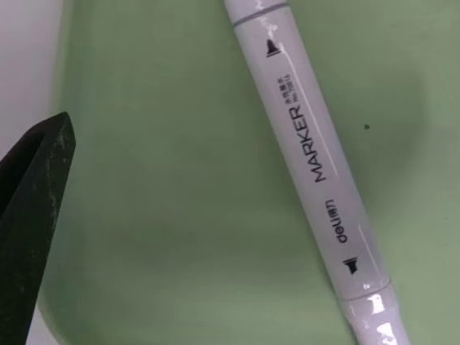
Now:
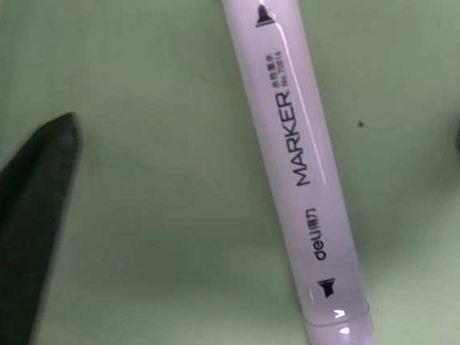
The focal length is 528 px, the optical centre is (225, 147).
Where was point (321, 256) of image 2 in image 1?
[343, 239]
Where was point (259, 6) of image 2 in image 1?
[268, 41]
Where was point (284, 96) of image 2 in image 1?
[296, 110]
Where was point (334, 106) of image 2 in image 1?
[341, 113]
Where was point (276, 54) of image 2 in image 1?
[285, 77]
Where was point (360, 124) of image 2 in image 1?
[366, 126]
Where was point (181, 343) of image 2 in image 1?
[234, 328]
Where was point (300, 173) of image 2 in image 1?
[317, 171]
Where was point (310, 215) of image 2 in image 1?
[329, 206]
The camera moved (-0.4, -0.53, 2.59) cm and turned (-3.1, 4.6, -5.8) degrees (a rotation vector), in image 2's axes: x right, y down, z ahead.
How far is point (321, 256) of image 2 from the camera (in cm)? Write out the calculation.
In image 1: (343, 239)
Lens distortion: small
With the camera's turn undone = (343, 239) rotated by (3.1, -4.6, 5.8) degrees = (290, 218)
Parallax in y = 218 - 256 = -38 px
Pixels from centre = 218 - 147 = 71 px
Depth = (focal length * move down - pixels from centre * move ahead) / parallax = (528 * (-0.53) - 71 * 2.59) / (-38) = (-279.84 - 183.89) / (-38) = -463.73 / (-38) = 12.2 cm
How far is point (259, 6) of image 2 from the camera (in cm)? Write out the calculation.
In image 1: (268, 41)
Lens distortion: small
With the camera's turn undone = (268, 41) rotated by (3.1, -4.6, 5.8) degrees = (238, 14)
Parallax in x = 238 - 259 = -21 px
Pixels from centre = 238 - 225 = 13 px
Depth = (focal length * move right - pixels from centre * move ahead) / parallax = (528 * (-0.4) - 13 * 2.59) / (-21) = (-211.2 - 33.67) / (-21) = -244.87 / (-21) = 11.7 cm
